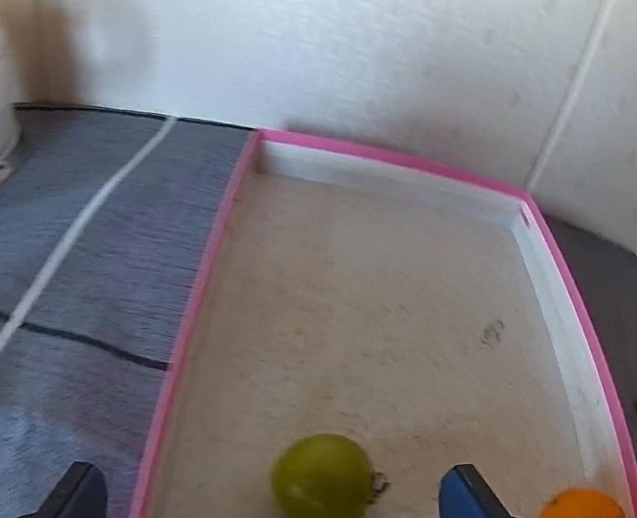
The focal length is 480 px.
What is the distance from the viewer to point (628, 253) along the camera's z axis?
0.350 meters

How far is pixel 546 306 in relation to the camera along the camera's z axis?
258 millimetres

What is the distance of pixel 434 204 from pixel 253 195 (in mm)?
121

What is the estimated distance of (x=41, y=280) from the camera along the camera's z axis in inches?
7.97

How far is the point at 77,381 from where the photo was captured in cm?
16.6

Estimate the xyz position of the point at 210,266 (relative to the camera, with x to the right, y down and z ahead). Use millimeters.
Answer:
(-44, 3, 193)

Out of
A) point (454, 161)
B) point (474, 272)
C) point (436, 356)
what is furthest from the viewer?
point (454, 161)

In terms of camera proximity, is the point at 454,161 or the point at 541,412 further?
the point at 454,161

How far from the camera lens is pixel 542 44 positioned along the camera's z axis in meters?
0.275

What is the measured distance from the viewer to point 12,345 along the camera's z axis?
171 mm

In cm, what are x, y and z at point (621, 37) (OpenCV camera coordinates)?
(20.9, -16.1, 25.6)

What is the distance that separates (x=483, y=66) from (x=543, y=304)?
6.32 inches

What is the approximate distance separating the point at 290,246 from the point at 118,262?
9.0cm

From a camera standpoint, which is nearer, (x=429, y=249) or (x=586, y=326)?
(x=586, y=326)

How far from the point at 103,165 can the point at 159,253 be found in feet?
0.319

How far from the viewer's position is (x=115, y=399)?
166mm

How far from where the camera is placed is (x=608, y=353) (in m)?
0.249

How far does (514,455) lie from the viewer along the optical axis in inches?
7.24

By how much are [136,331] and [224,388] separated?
0.160 ft

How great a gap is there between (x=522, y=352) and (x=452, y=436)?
0.243 feet

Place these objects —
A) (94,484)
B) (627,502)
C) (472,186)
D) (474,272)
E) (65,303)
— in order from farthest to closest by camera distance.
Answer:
(472,186) > (474,272) > (65,303) > (627,502) > (94,484)

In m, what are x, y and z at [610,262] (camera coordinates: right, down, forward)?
(0.231, -0.006, 0.329)

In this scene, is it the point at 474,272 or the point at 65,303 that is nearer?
the point at 65,303
